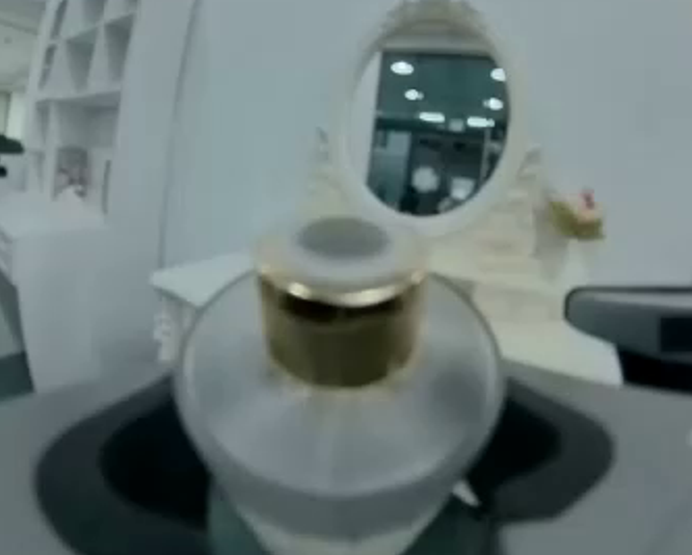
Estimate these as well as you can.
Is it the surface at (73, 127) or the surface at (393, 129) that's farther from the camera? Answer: The surface at (73, 127)
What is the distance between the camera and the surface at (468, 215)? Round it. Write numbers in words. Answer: Seventy-eight centimetres
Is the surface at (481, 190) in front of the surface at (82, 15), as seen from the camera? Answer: Yes
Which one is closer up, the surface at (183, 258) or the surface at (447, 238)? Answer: The surface at (447, 238)
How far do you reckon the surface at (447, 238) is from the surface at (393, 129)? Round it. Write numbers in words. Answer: Thirty-four centimetres
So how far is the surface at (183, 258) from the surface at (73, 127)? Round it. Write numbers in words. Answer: Ninety-nine centimetres
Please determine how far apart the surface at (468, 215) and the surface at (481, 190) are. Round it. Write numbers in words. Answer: Eight centimetres
